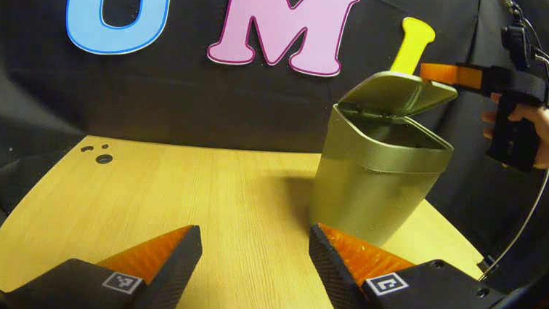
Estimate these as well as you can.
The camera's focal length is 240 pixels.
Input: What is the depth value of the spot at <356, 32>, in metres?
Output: 0.495 metres.
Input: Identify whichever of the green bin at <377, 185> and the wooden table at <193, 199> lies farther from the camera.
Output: The wooden table.
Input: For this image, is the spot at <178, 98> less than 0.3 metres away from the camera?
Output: No.
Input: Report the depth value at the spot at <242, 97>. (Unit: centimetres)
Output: 58.7 centimetres.
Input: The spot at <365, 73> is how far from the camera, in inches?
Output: 22.9 inches.
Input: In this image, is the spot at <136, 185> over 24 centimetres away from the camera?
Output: Yes.
